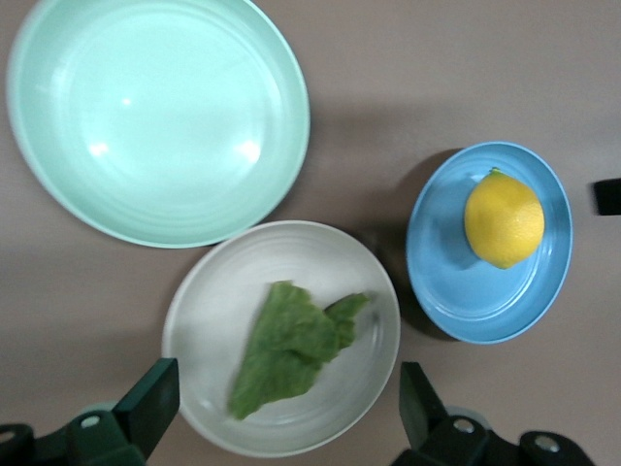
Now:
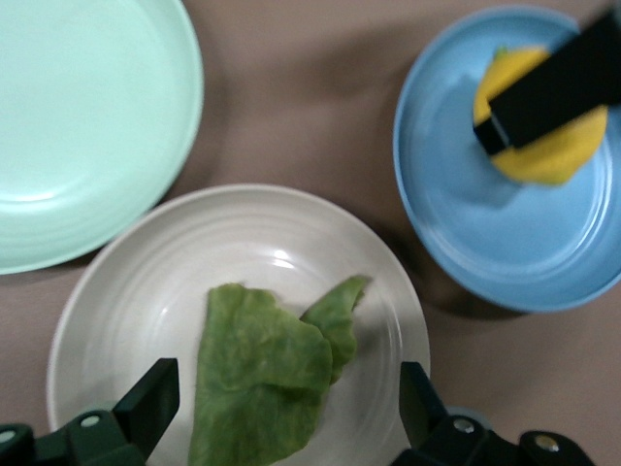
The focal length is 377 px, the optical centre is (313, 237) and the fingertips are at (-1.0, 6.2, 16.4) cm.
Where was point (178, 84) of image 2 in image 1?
[287, 137]
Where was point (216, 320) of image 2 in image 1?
[274, 303]
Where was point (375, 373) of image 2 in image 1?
[359, 357]
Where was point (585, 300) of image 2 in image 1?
[494, 342]
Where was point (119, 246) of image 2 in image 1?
[227, 245]
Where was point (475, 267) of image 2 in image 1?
[437, 304]
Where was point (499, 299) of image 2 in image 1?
[444, 327]
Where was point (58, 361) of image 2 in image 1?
[178, 309]
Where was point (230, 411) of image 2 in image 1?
[269, 362]
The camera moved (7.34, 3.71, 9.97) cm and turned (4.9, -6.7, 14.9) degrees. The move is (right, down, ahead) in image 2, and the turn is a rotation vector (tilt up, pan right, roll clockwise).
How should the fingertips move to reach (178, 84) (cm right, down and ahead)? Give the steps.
In image 1: (287, 137)
Lens distortion: small
Corrected for the turn = (287, 137) rotated by (-4.9, 6.7, -14.9) degrees = (311, 175)
Shift in x = 311 - 178 = 133 px
Pixels from centre = 311 - 313 = -2 px
Depth = (focal length * move right - pixels from centre * move ahead) / shift = (377 * 7.34 - (-2) * 9.97) / 133 = (2767.18 - (-19.94)) / 133 = 2787.12 / 133 = 21.0 cm
Right of the camera = (x - centre x) * depth / focal length = (178 - 313) * 21.0 / 377 = -7.5 cm
Down from the camera = (y - centre y) * depth / focal length = (84 - 237) * 21.0 / 377 = -8.5 cm
From the fingertips = (right, down, depth) - fingertips = (-7.5, -8.5, 21.0) - (-1.0, 6.2, 16.4) = (-6.5, -14.7, 4.6) cm
Would closing now pinch that exact spot? no
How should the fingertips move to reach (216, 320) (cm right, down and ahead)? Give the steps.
In image 1: (274, 303)
Lens distortion: small
Corrected for the turn = (274, 303) rotated by (-4.9, 6.7, -14.9) degrees = (340, 339)
Shift in x = 340 - 216 = 124 px
Pixels from centre = 340 - 313 = 27 px
Depth = (focal length * move right - pixels from centre * move ahead) / shift = (377 * 7.34 - 27 * 9.97) / 124 = (2767.18 - 269.19) / 124 = 2497.99 / 124 = 20.1 cm
Right of the camera = (x - centre x) * depth / focal length = (216 - 313) * 20.1 / 377 = -5.2 cm
Down from the camera = (y - centre y) * depth / focal length = (320 - 237) * 20.1 / 377 = 4.4 cm
From the fingertips = (right, down, depth) - fingertips = (-5.2, 4.4, 20.1) - (-1.0, 6.2, 16.4) = (-4.2, -1.8, 3.7) cm
Would closing now pinch that exact spot? no
